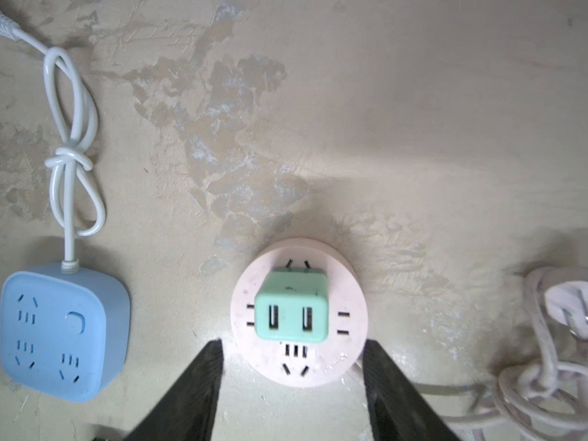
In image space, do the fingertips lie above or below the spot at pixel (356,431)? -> Above
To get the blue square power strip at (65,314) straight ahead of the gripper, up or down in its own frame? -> Down
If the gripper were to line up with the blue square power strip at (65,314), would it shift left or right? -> Left
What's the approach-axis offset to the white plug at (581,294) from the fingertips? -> Approximately 2.3 inches
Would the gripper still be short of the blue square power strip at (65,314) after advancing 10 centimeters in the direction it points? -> No
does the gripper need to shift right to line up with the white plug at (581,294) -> Yes
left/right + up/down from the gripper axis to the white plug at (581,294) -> 7.2 inches right; 0.9 inches down
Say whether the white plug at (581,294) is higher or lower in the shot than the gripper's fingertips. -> Higher
